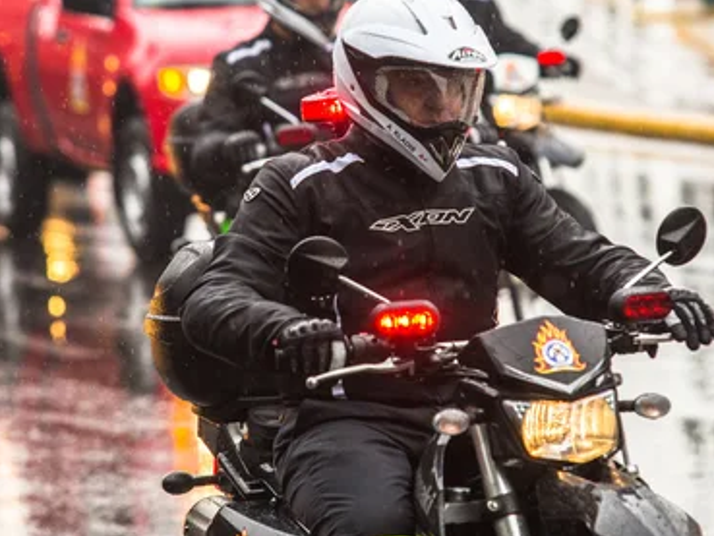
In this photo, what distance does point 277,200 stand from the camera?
5884mm

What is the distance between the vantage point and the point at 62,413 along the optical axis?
11.1 meters

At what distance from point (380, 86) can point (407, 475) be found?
31.6 inches

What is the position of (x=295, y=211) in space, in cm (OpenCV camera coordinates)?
(-13, -11, 588)

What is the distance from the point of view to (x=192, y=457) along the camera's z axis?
10.0 m

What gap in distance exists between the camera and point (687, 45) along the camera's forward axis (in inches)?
1266

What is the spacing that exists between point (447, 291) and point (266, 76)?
5343mm

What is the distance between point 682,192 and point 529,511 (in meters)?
13.2

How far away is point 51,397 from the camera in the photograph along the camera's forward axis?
1145cm

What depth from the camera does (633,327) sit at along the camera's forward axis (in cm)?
569

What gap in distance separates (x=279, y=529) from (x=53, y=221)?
11.9 m

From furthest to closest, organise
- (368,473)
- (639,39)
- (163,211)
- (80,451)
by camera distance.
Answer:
(639,39) > (163,211) > (80,451) > (368,473)

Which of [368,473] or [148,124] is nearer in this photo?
[368,473]

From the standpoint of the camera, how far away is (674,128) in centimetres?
2230

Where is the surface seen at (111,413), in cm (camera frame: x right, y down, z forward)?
(-94, 55, 1104)

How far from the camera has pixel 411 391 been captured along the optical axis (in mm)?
5791

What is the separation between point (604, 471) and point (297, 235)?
88 cm

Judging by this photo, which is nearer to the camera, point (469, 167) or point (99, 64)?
point (469, 167)

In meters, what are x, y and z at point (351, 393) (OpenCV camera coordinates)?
(-0.01, 0.25, 5.80)

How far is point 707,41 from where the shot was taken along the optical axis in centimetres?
3155

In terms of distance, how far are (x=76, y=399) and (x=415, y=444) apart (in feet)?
19.0

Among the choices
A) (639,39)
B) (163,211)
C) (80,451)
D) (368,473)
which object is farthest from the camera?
(639,39)

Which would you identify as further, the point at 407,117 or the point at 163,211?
the point at 163,211
